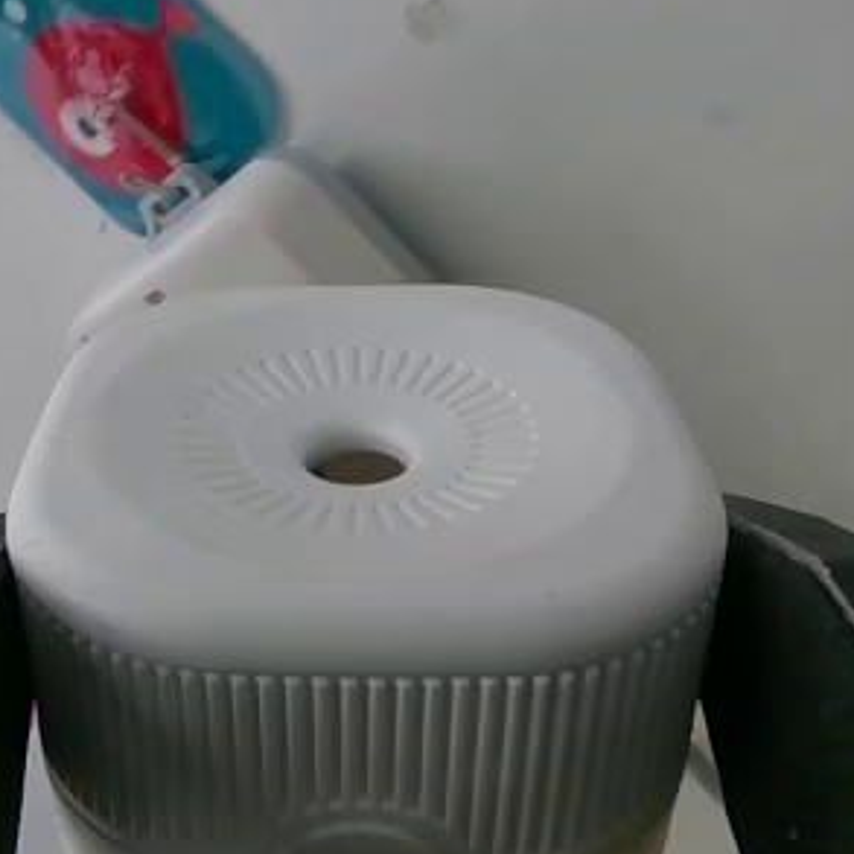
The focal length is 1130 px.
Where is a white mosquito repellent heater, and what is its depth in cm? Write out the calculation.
Pixel: (365, 552)
Endpoints: (33, 647), (703, 647)
Size in pixels = 703 - 33 = 670 px
Physical size: about 4.9 cm
Distance = focal length * physical size / size in pixels = 1130 * 4.9 / 670 = 8.3 cm
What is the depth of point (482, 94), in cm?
22.4
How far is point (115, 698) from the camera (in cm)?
8.0
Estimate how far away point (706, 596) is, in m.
0.081
